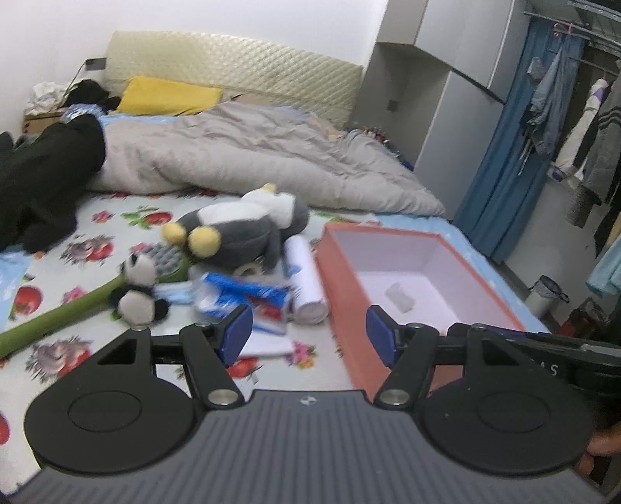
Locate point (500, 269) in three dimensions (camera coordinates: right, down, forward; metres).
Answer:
(1.678, 0.225, 2.144)

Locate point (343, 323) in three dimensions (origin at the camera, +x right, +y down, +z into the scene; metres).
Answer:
(0.055, 0.129, 0.459)

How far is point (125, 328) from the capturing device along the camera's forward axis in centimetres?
37.1

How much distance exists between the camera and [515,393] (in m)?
0.051

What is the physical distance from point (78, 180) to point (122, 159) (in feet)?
0.623

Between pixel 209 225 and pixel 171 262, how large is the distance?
3.71 inches

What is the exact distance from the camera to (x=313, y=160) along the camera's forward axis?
1.008 metres

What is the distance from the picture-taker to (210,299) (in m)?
0.416

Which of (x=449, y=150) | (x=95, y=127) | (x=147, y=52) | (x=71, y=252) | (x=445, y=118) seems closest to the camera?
(x=71, y=252)

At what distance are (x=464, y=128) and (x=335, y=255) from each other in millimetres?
2062

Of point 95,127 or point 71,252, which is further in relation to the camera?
point 95,127

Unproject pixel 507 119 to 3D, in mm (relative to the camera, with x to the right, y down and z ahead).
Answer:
(1700, -1069, 1892)

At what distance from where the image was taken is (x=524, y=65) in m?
1.582

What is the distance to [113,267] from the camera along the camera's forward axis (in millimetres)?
458

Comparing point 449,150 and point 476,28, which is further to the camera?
point 449,150

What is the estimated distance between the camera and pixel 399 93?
6.846ft

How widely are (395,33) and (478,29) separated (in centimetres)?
65.4

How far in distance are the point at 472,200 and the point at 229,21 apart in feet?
8.128

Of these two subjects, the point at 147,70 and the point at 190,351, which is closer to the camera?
the point at 190,351

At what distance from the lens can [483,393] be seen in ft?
0.179

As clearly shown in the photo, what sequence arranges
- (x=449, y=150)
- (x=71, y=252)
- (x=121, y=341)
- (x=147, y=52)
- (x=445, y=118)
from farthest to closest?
(x=449, y=150) → (x=445, y=118) → (x=147, y=52) → (x=71, y=252) → (x=121, y=341)

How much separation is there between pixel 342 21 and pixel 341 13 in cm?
7.0

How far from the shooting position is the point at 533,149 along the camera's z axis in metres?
1.506
